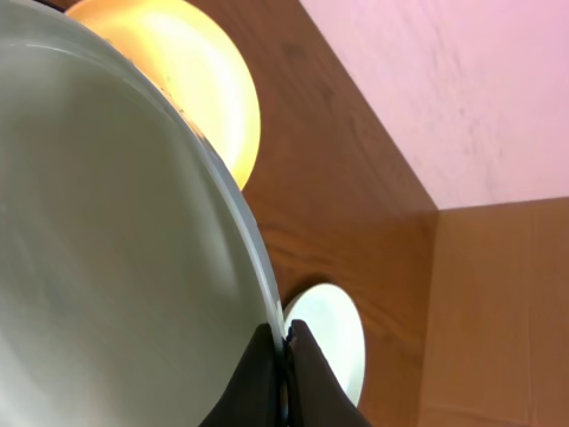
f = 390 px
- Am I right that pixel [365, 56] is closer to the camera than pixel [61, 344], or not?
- No.
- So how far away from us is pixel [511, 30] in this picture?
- 51.0 cm.
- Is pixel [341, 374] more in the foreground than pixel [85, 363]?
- No.
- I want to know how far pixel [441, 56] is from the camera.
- 56.8 cm.
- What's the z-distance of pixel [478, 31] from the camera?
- 52.2 cm.
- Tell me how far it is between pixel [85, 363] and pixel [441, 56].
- 60.0 cm.
